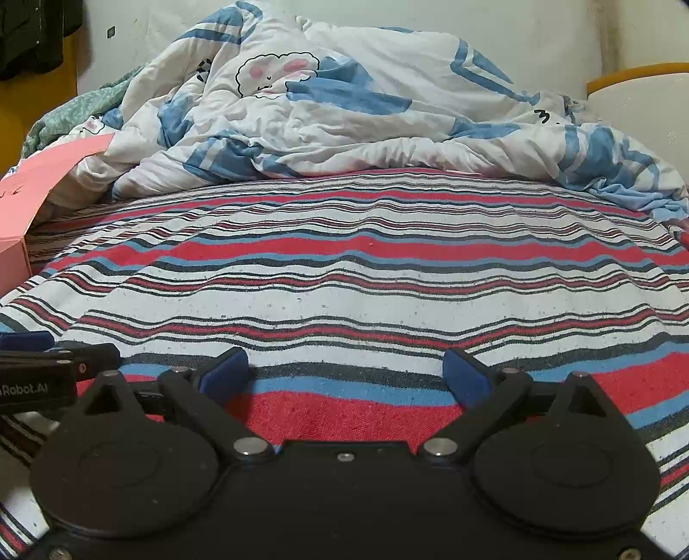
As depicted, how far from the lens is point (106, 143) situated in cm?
39.5

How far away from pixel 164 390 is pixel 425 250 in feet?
0.717

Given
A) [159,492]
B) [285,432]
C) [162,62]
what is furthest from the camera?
[162,62]

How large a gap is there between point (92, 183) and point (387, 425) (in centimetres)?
71.4

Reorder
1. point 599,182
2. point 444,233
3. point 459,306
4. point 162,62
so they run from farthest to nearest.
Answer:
1. point 162,62
2. point 599,182
3. point 444,233
4. point 459,306

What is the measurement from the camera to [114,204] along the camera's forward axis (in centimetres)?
49.4

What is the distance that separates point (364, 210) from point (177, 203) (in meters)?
0.287

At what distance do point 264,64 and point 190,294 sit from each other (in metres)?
0.582

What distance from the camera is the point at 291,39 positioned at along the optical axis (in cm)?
55.9

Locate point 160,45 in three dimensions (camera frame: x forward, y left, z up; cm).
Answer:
(96.7, 83.3, 104.5)

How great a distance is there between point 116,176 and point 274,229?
1.672ft

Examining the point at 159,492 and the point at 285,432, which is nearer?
the point at 159,492

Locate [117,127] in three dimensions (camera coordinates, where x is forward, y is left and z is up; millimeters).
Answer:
(563, 551, 364)

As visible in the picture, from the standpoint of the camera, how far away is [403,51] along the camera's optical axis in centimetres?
57.6

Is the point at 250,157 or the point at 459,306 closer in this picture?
the point at 459,306

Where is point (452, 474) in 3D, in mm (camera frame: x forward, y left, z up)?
(47, -19, -34)

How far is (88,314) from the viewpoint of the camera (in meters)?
0.175

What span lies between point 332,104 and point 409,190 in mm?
258

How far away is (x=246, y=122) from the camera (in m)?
0.526

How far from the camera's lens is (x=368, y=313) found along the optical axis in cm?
18.1

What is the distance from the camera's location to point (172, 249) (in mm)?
264

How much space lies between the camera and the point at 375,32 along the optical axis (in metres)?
0.597

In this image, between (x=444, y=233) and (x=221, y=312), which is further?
(x=444, y=233)
